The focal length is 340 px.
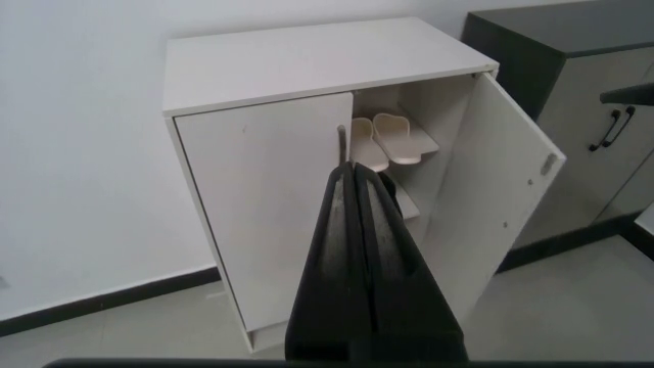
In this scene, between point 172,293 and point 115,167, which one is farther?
point 172,293

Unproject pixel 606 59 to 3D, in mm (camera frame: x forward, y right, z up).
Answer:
(576, 480, 220)

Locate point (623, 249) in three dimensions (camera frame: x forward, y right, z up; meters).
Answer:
(1.159, 1.028, -0.215)

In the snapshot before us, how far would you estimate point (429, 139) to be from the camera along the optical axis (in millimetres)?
689

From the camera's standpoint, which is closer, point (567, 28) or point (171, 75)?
point (171, 75)

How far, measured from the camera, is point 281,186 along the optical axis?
1.645 ft

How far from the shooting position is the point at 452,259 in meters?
0.714

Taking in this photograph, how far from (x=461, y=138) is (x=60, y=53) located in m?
0.679

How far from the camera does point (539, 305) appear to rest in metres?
1.015

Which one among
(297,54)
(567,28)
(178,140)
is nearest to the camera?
(178,140)

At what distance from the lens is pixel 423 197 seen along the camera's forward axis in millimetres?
768

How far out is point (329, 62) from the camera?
18.79 inches

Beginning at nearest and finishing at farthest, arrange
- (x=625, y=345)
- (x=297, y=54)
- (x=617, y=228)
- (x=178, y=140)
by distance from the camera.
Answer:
(x=178, y=140), (x=297, y=54), (x=625, y=345), (x=617, y=228)

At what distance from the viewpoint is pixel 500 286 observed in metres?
1.045

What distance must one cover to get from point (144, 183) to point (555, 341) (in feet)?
3.804

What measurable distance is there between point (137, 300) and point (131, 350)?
5.23 inches

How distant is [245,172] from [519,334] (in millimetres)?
938

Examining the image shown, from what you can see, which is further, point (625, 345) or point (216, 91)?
point (625, 345)

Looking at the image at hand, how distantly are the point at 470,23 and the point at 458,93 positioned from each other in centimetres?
23.6

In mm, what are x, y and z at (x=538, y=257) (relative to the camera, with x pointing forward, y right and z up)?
(1090, 687, -225)

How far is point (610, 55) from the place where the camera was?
1.884ft

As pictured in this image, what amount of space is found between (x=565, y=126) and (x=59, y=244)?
3.636 ft

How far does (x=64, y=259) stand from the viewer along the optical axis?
2.593 ft
